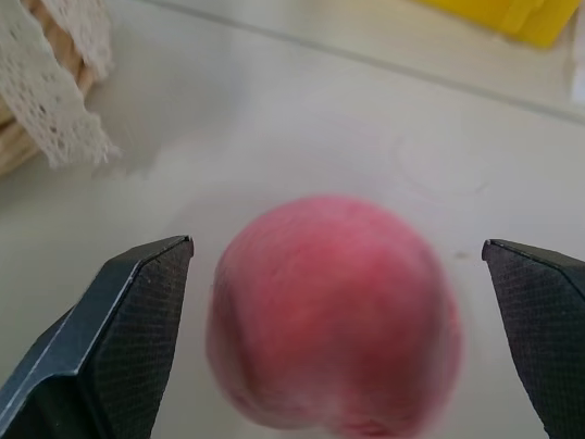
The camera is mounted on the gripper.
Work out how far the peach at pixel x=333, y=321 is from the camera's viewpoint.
around 85 millimeters
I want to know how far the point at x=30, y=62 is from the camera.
around 139 millimeters
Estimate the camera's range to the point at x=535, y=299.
around 79 millimeters
